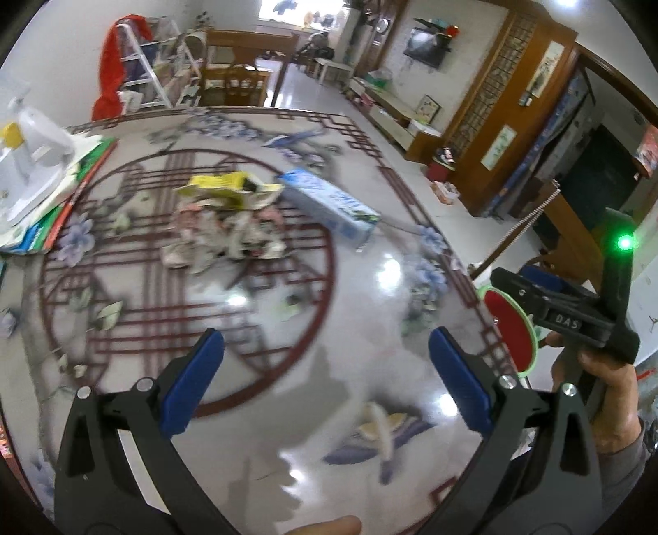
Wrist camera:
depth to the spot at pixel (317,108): 2.725 meters
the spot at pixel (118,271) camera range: 0.223 meters
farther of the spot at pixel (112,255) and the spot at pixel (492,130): the spot at pixel (492,130)
